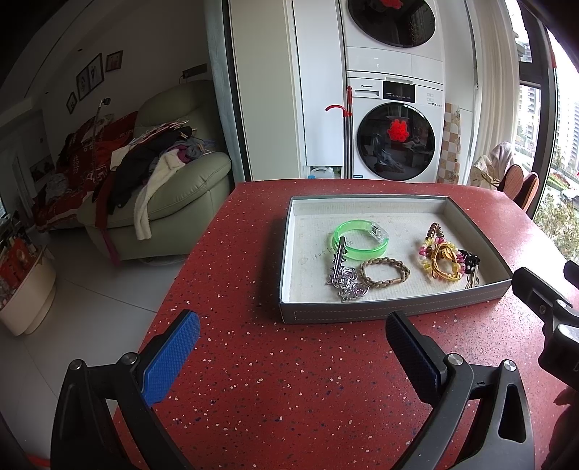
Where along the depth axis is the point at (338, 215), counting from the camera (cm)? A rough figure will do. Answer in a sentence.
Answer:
The camera is 36 centimetres from the point at (338, 215).
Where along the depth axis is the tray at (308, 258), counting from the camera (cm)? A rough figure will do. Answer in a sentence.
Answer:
The camera is 28 centimetres from the tray at (308, 258).
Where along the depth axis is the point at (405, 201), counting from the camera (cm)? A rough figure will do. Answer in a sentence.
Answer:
The camera is 34 centimetres from the point at (405, 201).
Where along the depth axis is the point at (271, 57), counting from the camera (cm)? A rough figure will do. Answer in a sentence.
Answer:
The camera is 71 centimetres from the point at (271, 57).
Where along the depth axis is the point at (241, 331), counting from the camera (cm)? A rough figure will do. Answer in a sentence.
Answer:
The camera is 21 centimetres from the point at (241, 331).
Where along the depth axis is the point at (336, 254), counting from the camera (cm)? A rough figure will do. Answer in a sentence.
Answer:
The camera is 26 centimetres from the point at (336, 254).
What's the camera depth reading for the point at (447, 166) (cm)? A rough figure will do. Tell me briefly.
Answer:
About 114 centimetres.
